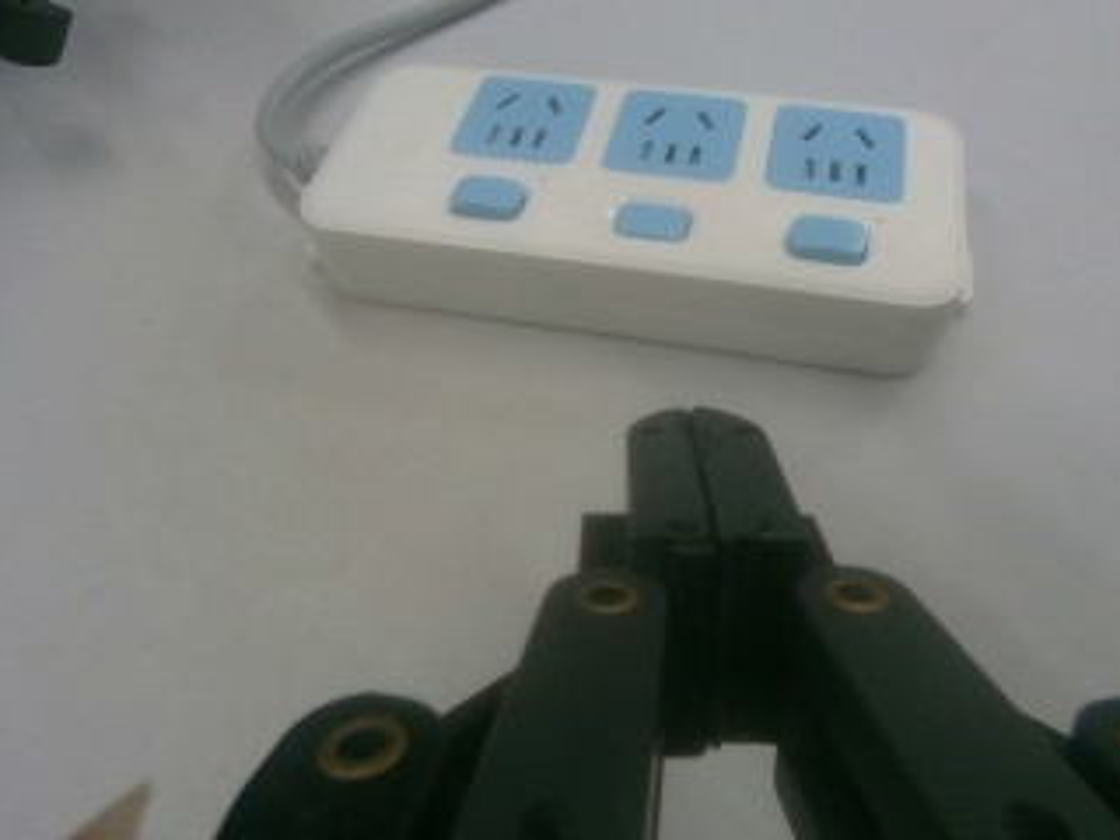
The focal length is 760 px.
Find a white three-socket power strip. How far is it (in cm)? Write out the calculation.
Position in the image: (733, 222)
Edges: (322, 161), (967, 253)
Size in pixels = sqrt((967 - 322)^2 + (253 - 161)^2) = 652 px
True size: about 16.6 cm
Depth = focal length * true size / size in pixels = 760 * 16.6 / 652 = 19.3 cm
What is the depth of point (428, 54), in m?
0.28
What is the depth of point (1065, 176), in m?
0.23
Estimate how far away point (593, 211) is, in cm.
18.9
